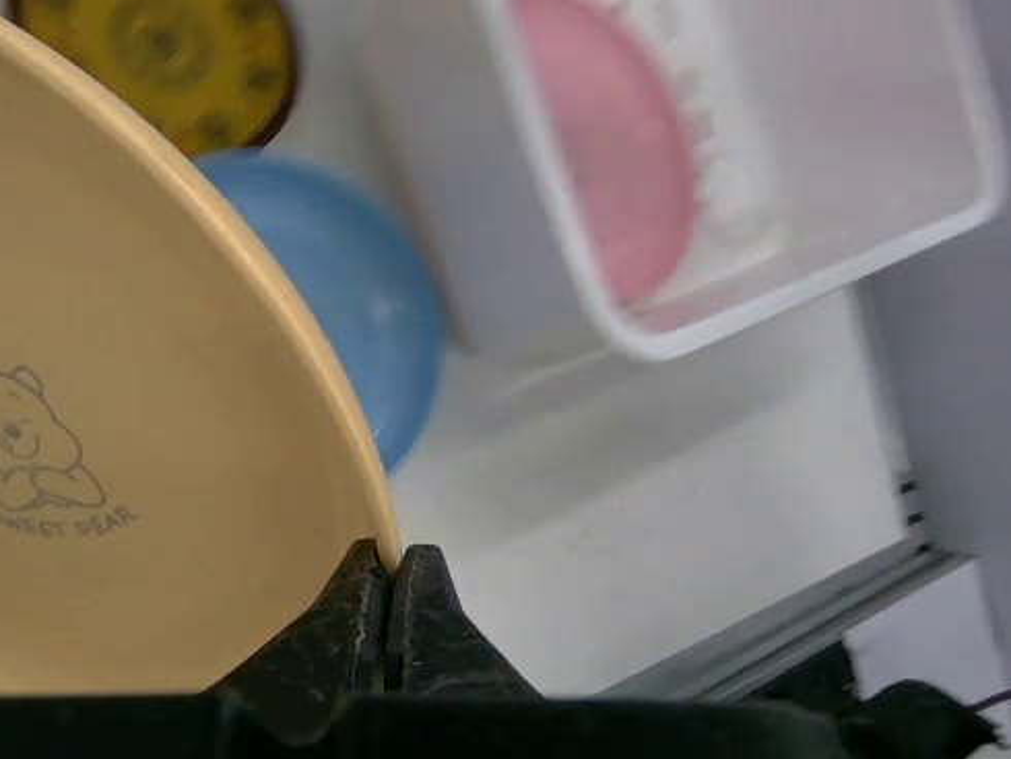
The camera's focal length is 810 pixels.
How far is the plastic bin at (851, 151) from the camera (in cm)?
50.5
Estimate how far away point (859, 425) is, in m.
0.689
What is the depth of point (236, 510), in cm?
16.1
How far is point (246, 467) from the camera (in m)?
0.154
